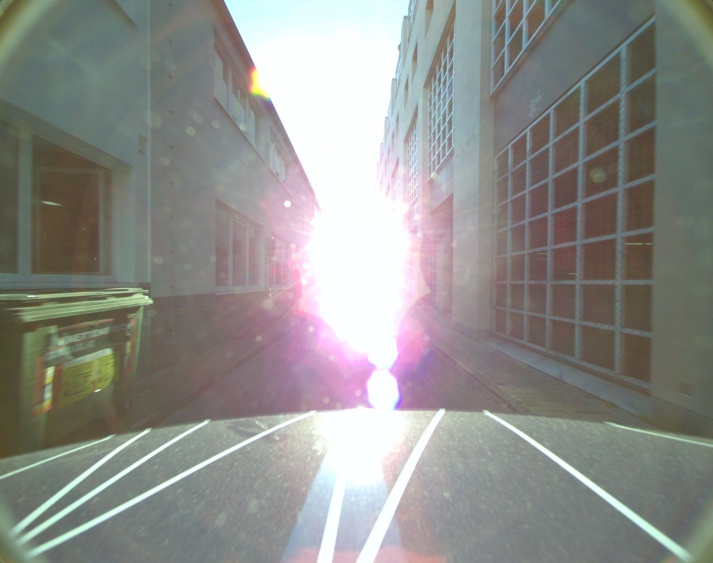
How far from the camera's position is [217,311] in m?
5.47

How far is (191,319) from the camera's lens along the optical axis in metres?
4.62

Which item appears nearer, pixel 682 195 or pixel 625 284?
pixel 682 195

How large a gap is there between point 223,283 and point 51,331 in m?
4.34

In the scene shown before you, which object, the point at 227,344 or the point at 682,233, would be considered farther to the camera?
the point at 227,344

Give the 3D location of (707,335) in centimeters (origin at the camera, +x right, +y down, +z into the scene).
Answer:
(295, 43, 211)

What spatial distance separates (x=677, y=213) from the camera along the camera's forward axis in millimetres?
2300

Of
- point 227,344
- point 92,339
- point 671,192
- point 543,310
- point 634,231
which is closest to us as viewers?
point 92,339

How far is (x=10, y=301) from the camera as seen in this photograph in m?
2.42

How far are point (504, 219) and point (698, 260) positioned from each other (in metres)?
4.11

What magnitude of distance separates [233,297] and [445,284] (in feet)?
28.5

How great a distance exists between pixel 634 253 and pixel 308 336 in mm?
7087

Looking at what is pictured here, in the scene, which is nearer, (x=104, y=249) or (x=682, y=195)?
(x=682, y=195)

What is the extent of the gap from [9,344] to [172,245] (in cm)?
293

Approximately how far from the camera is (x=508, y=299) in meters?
5.42

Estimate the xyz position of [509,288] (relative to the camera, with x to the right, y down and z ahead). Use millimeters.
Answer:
(3238, 87, 5368)

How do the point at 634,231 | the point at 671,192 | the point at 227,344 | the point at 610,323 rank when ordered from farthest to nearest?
the point at 227,344
the point at 610,323
the point at 634,231
the point at 671,192

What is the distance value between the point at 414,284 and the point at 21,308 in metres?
15.7

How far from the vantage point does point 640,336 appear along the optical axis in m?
2.90

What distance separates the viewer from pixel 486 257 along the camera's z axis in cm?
608

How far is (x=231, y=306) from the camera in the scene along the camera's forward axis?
19.9 ft

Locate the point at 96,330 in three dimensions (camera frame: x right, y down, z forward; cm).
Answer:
(-223, 40, 213)

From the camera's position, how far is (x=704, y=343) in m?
2.13
